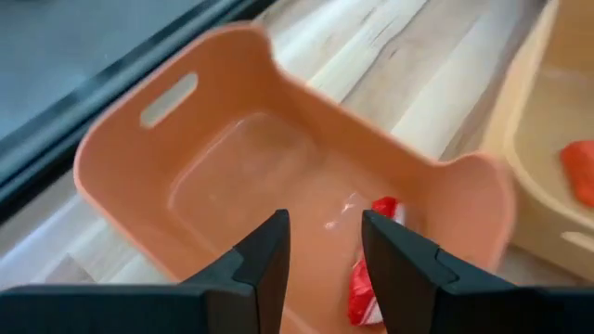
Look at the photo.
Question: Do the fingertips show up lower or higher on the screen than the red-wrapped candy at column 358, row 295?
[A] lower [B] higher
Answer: [B] higher

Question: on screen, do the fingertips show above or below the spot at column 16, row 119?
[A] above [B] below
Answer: [B] below

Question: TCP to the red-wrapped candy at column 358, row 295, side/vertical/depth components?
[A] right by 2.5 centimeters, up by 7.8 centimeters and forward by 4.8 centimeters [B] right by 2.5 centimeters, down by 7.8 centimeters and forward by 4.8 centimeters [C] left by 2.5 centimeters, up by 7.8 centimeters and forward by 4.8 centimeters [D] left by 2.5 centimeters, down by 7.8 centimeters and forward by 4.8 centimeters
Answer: [B] right by 2.5 centimeters, down by 7.8 centimeters and forward by 4.8 centimeters

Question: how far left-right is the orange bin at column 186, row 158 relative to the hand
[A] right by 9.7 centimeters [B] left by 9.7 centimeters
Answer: [B] left by 9.7 centimeters

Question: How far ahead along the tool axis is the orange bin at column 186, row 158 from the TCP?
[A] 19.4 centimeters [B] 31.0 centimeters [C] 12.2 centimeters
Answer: [C] 12.2 centimeters

